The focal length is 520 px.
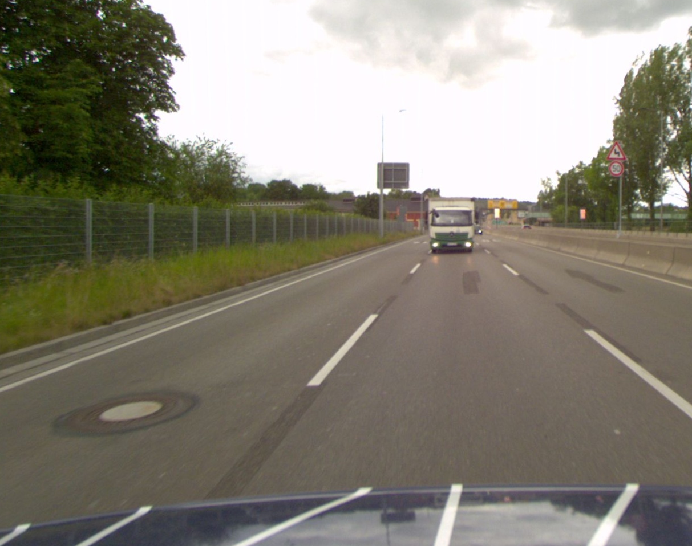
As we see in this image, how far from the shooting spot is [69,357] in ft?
26.6

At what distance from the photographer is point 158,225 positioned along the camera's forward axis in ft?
61.0

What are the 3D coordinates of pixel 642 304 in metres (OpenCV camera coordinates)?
(5.59, 0.63, 8.89)

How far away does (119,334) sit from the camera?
30.0ft

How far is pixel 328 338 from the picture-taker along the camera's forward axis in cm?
819

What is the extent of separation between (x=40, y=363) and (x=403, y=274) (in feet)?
37.4

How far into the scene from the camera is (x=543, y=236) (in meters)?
31.9

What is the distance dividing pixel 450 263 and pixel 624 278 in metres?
8.66

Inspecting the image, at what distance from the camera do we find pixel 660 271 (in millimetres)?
12949

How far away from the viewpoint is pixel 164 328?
9.96 meters

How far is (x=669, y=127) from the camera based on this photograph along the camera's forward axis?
4782 centimetres

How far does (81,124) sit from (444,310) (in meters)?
16.5

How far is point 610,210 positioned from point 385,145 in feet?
151

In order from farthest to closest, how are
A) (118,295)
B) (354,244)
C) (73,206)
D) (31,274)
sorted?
(354,244) > (73,206) > (31,274) > (118,295)

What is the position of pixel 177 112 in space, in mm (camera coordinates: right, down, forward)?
(-6914, -7077, 24218)

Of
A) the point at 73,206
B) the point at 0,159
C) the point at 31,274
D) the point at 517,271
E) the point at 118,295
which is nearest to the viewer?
the point at 118,295

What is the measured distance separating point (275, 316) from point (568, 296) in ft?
19.7

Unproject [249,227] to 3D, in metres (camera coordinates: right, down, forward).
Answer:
(-4.11, -2.21, 25.72)

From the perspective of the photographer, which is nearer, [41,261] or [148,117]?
[41,261]

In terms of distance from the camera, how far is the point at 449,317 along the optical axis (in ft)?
30.3

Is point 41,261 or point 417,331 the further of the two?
point 41,261

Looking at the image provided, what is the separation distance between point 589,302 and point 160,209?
14.7 metres

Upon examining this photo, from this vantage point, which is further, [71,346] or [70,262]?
[70,262]
